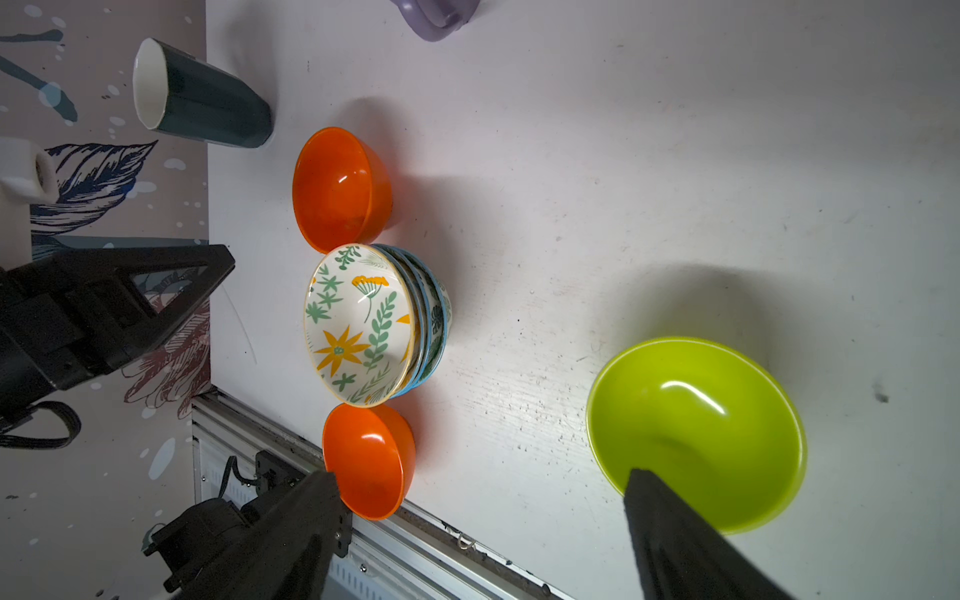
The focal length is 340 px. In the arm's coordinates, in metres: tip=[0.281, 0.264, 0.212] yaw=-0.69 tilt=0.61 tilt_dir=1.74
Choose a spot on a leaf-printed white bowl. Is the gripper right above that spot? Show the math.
Leaf-printed white bowl: pixel (358, 307)
Spot straight below the gripper: (598, 348)
Error right in the picture ≈ -0.199 m
Error up in the picture ≈ 0.026 m
Picture right, in the arm's axes = (cos(yaw), sin(yaw)) = (cos(-0.69), sin(-0.69)) = (0.771, -0.637)
Picture up, in the arm's axes = (-sin(yaw), cos(yaw)) = (0.637, 0.771)
Move = error right × picture right + error up × picture up = -0.199 × (0.771, -0.637) + 0.026 × (0.637, 0.771) = (-0.137, 0.147) m
Goal = tip + move = (0.281, 0.264) + (-0.137, 0.147) = (0.144, 0.411) m
Length of the move = √((-0.137)² + 0.147²) = 0.201 m
Lined up (within 0.02 m)? 0.201 ≥ 0.02, so no
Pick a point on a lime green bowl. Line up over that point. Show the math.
Lime green bowl: pixel (691, 415)
Spot straight below the gripper: (598, 348)
Error right in the picture ≈ 0.064 m
Error up in the picture ≈ -0.035 m
Picture right, in the arm's axes = (cos(yaw), sin(yaw)) = (cos(-0.69), sin(-0.69)) = (0.771, -0.637)
Picture up, in the arm's axes = (-sin(yaw), cos(yaw)) = (0.637, 0.771)
Move = error right × picture right + error up × picture up = 0.064 × (0.771, -0.637) + (-0.035) × (0.637, 0.771) = (0.027, -0.068) m
Goal = tip + move = (0.281, 0.264) + (0.027, -0.068) = (0.308, 0.196) m
Length of the move = √(0.027² + (-0.068)²) = 0.073 m
Lined up to begin with (within 0.02 m)? 0.073 ≥ 0.02, so no
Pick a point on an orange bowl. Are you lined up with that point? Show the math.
Orange bowl: pixel (368, 436)
Spot straight below the gripper: (598, 348)
Error right in the picture ≈ -0.231 m
Error up in the picture ≈ -0.110 m
Picture right, in the arm's axes = (cos(yaw), sin(yaw)) = (cos(-0.69), sin(-0.69)) = (0.771, -0.637)
Picture up, in the arm's axes = (-sin(yaw), cos(yaw)) = (0.637, 0.771)
Move = error right × picture right + error up × picture up = -0.231 × (0.771, -0.637) + (-0.110) × (0.637, 0.771) = (-0.248, 0.062) m
Goal = tip + move = (0.281, 0.264) + (-0.248, 0.062) = (0.033, 0.326) m
Length of the move = √((-0.248)² + 0.062²) = 0.256 m
Lined up (within 0.02 m)? 0.256 ≥ 0.02, so no
